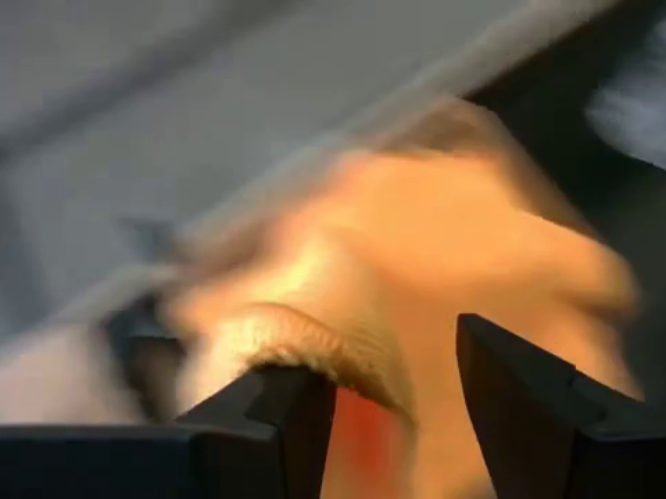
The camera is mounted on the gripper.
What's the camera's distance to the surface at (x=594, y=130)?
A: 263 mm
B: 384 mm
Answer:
B
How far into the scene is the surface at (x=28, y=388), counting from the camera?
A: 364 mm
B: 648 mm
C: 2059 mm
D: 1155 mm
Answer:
A
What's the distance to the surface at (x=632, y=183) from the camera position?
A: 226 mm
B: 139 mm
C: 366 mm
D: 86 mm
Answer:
C
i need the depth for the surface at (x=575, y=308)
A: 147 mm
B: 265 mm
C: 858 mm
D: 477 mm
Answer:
B
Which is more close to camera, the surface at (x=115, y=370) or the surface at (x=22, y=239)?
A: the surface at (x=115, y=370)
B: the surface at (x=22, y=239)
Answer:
A
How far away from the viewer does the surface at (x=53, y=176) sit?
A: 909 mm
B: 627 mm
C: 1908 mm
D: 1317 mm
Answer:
D
